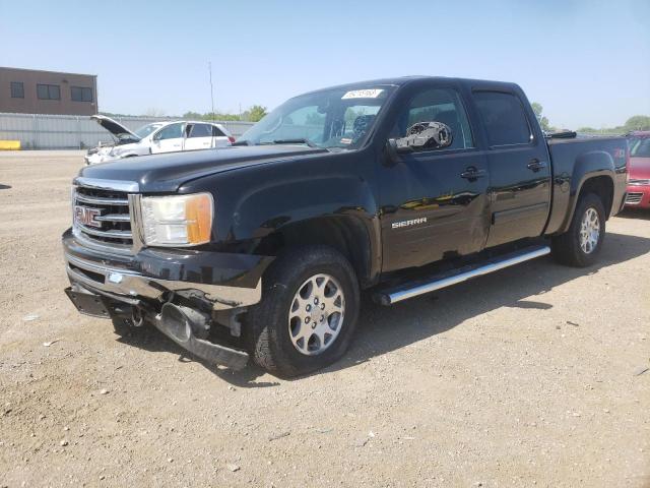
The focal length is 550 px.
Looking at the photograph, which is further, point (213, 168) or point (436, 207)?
point (436, 207)

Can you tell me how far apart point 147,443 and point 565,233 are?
501 centimetres

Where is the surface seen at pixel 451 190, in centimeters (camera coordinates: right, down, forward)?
(99, -42, 433)

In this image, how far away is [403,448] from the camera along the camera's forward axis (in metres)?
2.81

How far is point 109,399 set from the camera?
3.29 metres

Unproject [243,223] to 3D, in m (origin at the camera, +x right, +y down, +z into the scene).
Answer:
(-0.47, -0.12, 3.15)

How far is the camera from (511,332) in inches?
171

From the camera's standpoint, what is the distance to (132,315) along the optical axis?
3.44m

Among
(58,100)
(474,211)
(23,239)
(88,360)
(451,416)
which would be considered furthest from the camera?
(58,100)

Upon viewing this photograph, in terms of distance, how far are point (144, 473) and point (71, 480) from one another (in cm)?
32

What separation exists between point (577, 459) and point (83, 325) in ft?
11.7

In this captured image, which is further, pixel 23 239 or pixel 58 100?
pixel 58 100

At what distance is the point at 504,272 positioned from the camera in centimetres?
619

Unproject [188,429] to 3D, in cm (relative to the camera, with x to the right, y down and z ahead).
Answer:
(-73, 100, 297)

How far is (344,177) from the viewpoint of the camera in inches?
144

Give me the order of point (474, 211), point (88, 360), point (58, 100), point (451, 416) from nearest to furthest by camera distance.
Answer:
1. point (451, 416)
2. point (88, 360)
3. point (474, 211)
4. point (58, 100)

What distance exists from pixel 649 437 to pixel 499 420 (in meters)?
0.75

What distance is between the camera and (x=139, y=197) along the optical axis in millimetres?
3209

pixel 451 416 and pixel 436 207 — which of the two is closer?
pixel 451 416

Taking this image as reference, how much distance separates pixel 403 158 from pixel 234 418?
2153 millimetres

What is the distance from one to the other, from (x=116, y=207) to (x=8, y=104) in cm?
5970

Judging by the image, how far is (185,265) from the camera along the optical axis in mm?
3045

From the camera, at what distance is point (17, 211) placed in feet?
31.7
